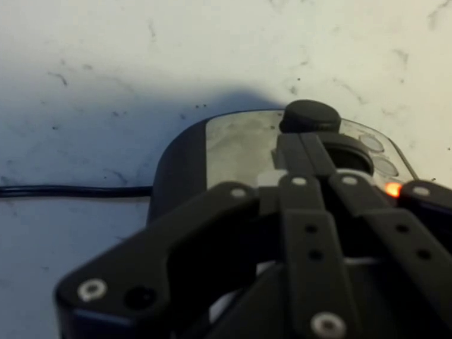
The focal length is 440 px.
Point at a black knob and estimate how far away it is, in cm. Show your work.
Pixel: (311, 116)
Opposite edges: (282, 116), (339, 116)
Size in pixels = 339 - 282 = 57 px
True size ~ 2.6 cm
Distance = focal length * true size / size in pixels = 440 * 2.6 / 57 = 20.1 cm
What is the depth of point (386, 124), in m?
0.26
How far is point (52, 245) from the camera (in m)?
0.30
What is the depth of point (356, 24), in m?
0.23
